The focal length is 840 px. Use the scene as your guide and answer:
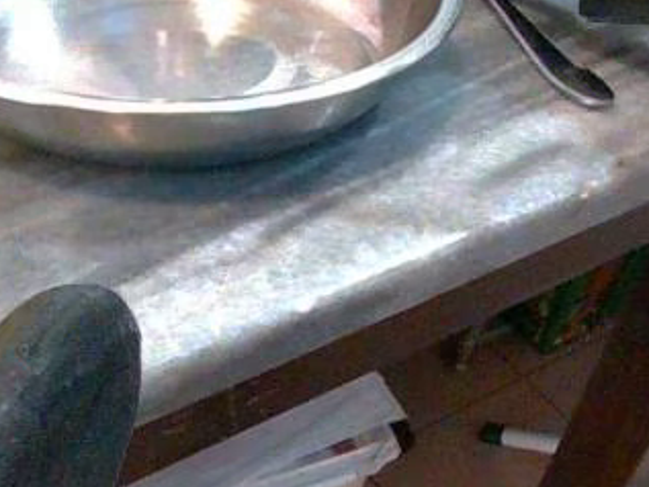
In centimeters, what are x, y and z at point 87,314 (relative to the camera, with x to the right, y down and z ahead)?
(-2.5, 0.8, 8.9)

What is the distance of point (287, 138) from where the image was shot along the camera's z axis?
21.1 centimetres

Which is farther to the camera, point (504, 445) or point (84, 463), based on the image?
point (504, 445)

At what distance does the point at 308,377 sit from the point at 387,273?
0.034 m

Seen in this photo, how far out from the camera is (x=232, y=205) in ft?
0.691

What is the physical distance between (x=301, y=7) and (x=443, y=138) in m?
0.074

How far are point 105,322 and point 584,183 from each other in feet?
0.563

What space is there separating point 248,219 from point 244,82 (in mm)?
61

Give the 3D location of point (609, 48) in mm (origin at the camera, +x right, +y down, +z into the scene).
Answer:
(97, -66, 283)

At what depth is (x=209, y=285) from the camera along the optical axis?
0.189 metres

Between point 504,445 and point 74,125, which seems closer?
point 74,125

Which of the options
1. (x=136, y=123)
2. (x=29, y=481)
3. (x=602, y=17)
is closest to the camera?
(x=29, y=481)

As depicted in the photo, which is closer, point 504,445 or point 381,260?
point 381,260

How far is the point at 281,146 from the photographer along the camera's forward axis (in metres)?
0.214

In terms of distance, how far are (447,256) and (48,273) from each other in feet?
0.310

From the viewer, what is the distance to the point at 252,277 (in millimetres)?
192

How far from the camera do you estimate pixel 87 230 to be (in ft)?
0.652

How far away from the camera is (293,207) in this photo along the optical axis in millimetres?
212

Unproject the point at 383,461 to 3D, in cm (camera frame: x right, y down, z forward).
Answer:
(5.3, 19.3, 72.4)

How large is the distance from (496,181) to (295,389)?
0.078 m

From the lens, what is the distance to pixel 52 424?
7.4 centimetres

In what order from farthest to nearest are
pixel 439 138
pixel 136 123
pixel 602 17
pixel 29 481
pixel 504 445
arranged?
pixel 504 445 > pixel 602 17 > pixel 439 138 > pixel 136 123 > pixel 29 481

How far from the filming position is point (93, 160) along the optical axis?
0.694ft
